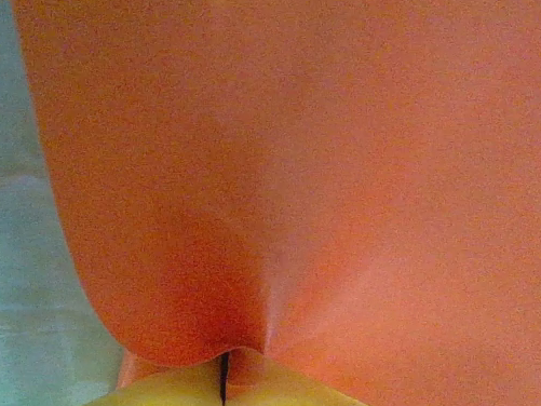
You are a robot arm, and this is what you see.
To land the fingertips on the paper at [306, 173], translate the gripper 1.4 centimeters to the right, 4.2 centimeters up and 0.2 centimeters forward.
